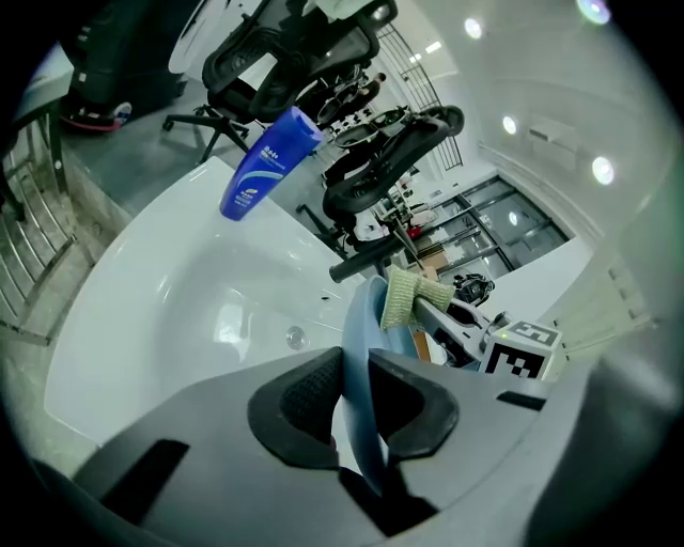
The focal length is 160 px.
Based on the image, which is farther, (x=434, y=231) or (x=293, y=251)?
(x=434, y=231)

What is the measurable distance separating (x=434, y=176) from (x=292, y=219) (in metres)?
6.00

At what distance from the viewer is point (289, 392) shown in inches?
2.24

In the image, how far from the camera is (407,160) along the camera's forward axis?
565 millimetres

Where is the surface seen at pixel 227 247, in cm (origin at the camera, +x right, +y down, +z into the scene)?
(-17.9, -3.6, 21.1)

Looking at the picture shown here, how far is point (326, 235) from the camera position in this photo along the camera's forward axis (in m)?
1.11

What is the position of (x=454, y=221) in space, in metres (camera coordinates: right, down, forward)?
(3.230, -1.463, 4.143)

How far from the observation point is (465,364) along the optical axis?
150 millimetres

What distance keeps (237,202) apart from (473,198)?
597.9 centimetres

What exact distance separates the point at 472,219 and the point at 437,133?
15.816 feet

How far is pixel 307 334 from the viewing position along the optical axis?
39.3 centimetres

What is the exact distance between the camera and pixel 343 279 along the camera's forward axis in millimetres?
390

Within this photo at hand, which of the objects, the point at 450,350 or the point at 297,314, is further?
the point at 297,314

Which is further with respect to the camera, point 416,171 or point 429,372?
point 416,171

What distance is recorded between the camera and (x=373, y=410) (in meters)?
0.08

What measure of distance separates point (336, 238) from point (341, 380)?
3.550ft

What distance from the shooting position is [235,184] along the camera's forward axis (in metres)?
0.17

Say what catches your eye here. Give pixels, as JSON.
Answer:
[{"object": "scrubber", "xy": [412, 299]}]
